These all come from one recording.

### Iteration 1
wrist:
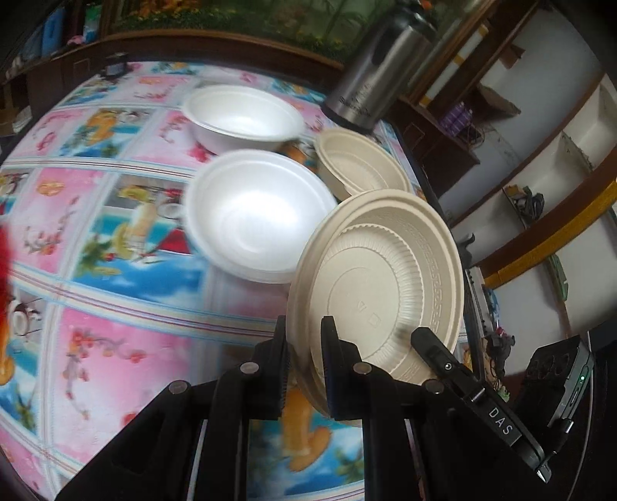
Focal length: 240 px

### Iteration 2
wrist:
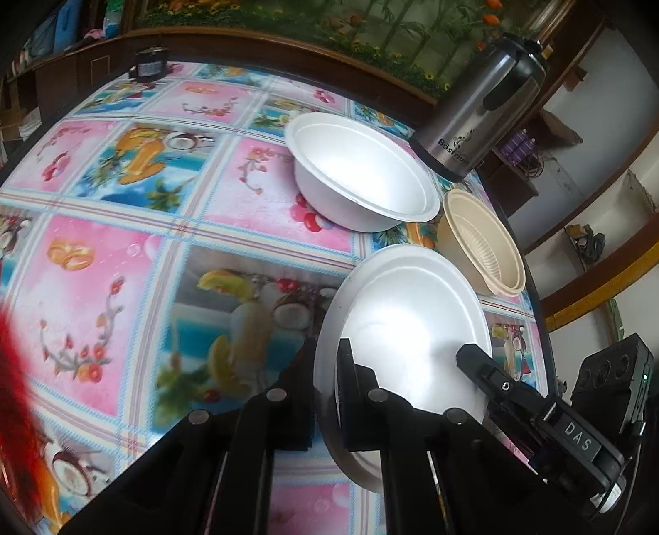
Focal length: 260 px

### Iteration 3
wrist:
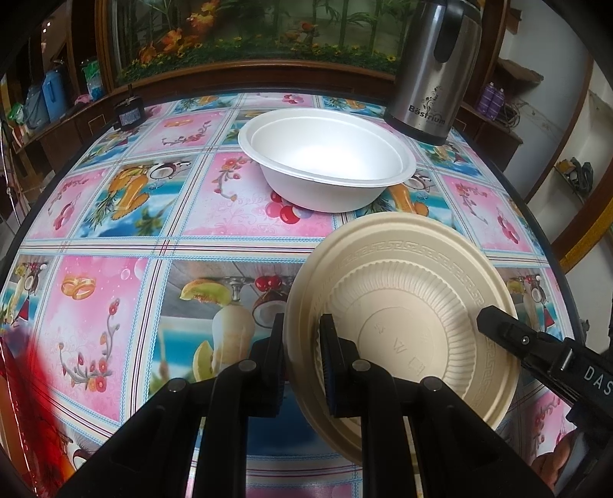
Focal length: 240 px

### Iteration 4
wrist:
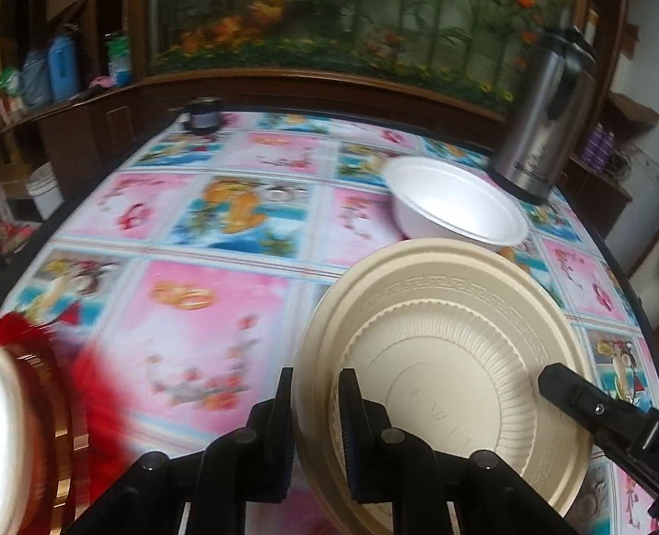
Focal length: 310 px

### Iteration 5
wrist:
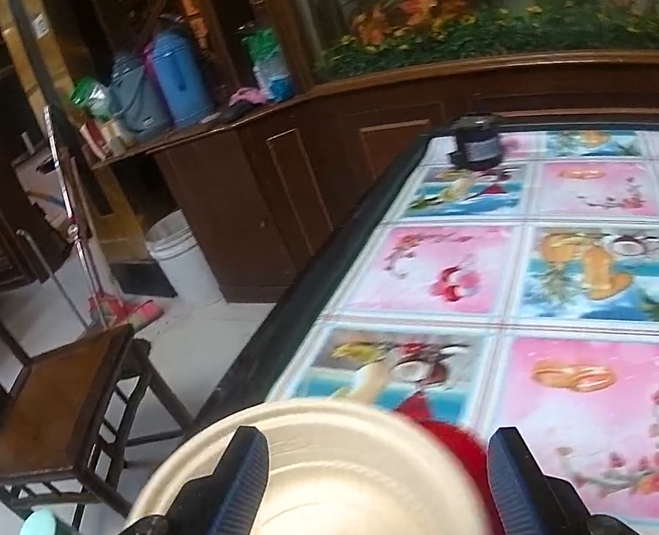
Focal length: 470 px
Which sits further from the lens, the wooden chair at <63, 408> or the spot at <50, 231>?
The spot at <50, 231> is farther.
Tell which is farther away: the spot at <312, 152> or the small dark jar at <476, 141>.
The spot at <312, 152> is further.
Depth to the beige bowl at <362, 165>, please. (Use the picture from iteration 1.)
The depth is 13.0 in.
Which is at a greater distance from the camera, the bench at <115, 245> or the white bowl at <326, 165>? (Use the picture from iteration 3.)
The white bowl, by depth.
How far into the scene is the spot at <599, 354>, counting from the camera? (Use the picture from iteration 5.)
Depth: 10.0 in.
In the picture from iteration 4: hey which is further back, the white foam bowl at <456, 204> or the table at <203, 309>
The white foam bowl is farther.
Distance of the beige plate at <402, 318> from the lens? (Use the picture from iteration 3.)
Estimated at 5.6 in.
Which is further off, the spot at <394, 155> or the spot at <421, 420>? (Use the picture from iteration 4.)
Looks like the spot at <394, 155>.
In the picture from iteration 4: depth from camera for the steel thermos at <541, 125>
13.0 in from the camera.
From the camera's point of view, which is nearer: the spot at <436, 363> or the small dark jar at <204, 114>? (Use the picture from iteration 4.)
The spot at <436, 363> is the nearer one.
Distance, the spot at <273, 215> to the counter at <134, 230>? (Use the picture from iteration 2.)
~4.3 in
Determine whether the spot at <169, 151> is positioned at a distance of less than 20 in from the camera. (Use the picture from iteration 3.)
yes
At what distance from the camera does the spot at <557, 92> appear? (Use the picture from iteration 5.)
That's 41.2 in.
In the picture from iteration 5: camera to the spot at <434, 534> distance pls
The spot at <434, 534> sits about 5.9 in away.
